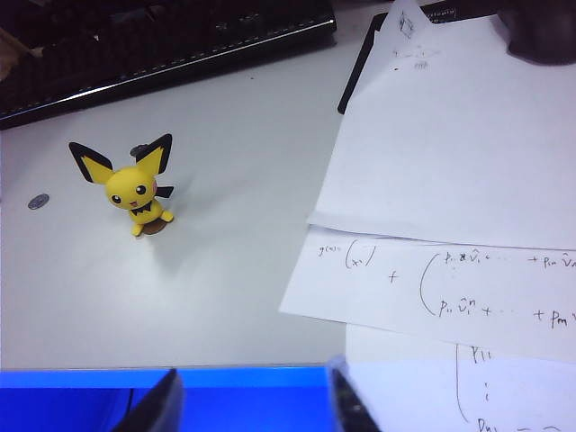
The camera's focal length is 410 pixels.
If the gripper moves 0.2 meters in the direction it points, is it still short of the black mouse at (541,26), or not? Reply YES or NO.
YES
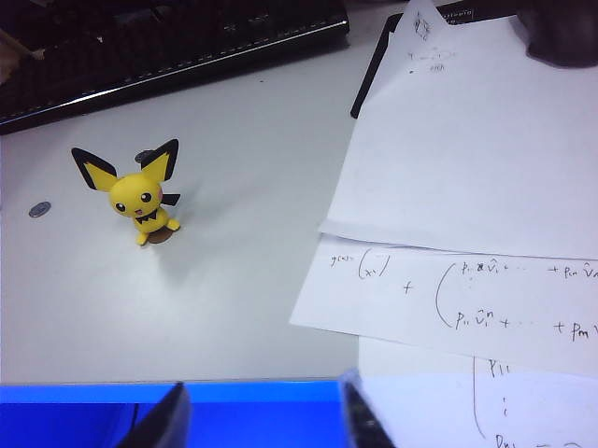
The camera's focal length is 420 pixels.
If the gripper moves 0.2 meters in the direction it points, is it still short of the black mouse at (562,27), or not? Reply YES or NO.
YES
